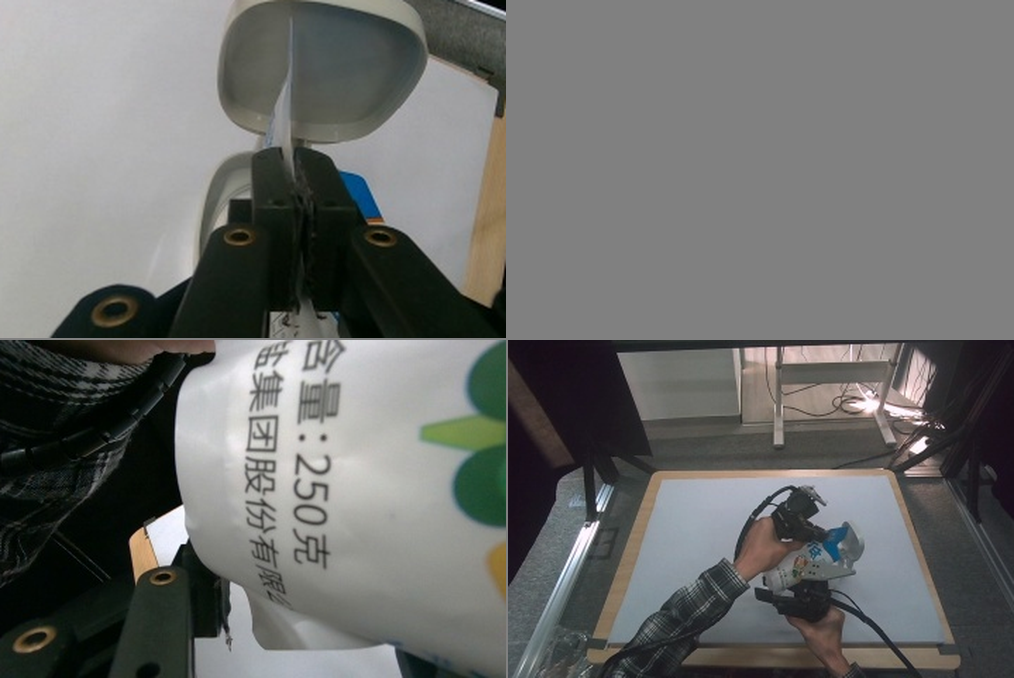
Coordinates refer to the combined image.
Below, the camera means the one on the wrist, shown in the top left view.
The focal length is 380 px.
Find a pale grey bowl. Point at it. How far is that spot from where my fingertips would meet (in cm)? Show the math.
Where the fingertips would meet: at (297, 211), depth ≈ 11.2 cm
Pale grey bowl: at (321, 61), depth ≈ 14.5 cm
Forward = object depth − fingertip depth = 14.5 − 11.2 = 3.3 cm
Right of the fingertips ≈ 1.2 cm
Down from the fingertips ≈ -5.5 cm
Straight-line distance = √(forward² + right² + down²) = √(3.3² + 1.2² + (-5.5)²) = 6.5 cm
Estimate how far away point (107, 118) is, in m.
0.287
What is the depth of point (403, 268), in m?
0.069
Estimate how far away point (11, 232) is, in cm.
24.6
